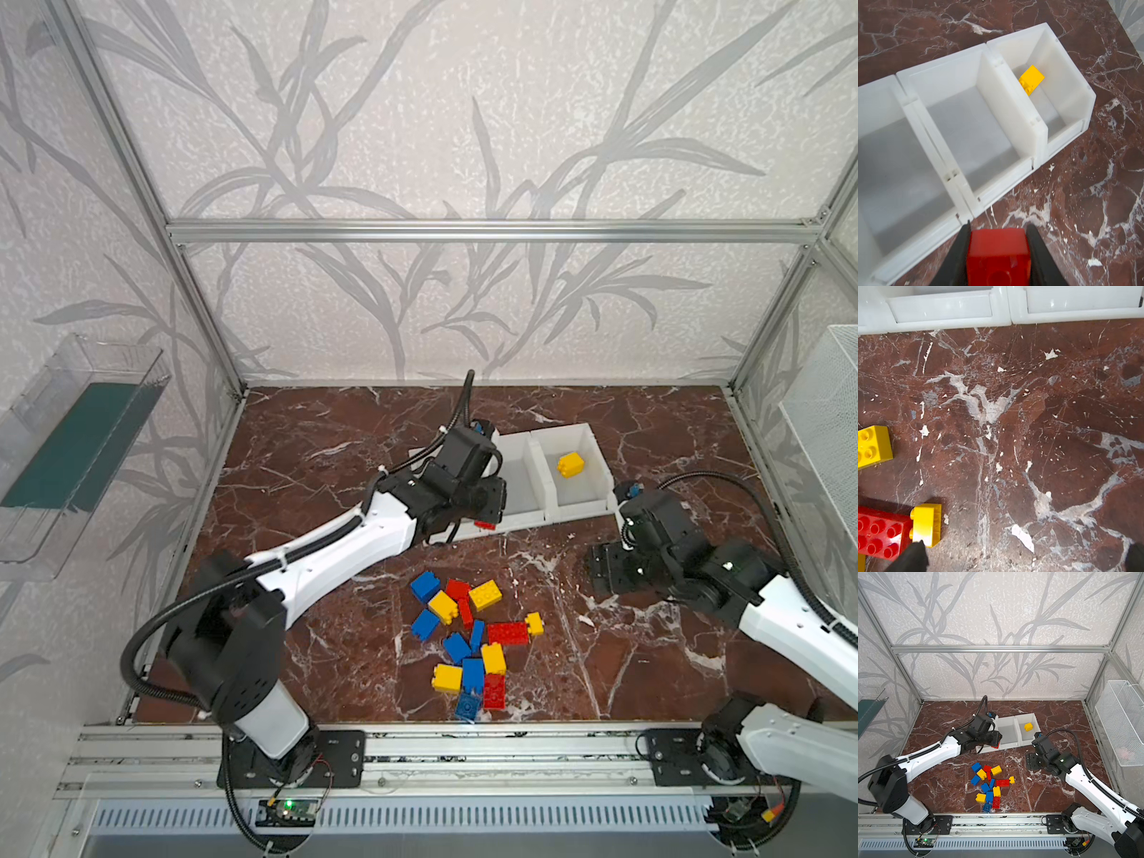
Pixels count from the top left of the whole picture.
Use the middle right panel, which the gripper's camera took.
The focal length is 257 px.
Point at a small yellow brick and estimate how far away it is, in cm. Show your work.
Pixel: (926, 525)
Edges: (913, 525), (940, 526)
Apparent size = √((940 − 913)² + (526 − 525)²) = 27 px
True size ≈ 2.4 cm
Depth = focal length × true size / apparent size = 257 × 2.4 / 27 = 22.8 cm
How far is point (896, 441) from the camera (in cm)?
25.9
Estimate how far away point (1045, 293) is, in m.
0.205
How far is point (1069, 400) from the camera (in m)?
0.237
